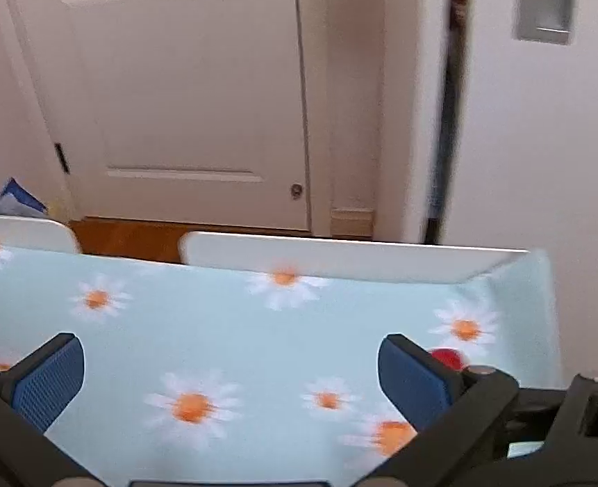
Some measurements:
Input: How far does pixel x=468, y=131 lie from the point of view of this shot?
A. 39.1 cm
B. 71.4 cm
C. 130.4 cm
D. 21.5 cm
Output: A
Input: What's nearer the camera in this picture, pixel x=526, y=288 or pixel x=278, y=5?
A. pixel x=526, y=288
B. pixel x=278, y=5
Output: A
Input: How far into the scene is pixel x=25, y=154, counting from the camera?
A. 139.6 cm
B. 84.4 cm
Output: A
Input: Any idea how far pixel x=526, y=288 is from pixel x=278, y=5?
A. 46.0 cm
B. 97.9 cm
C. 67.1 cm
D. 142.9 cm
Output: B
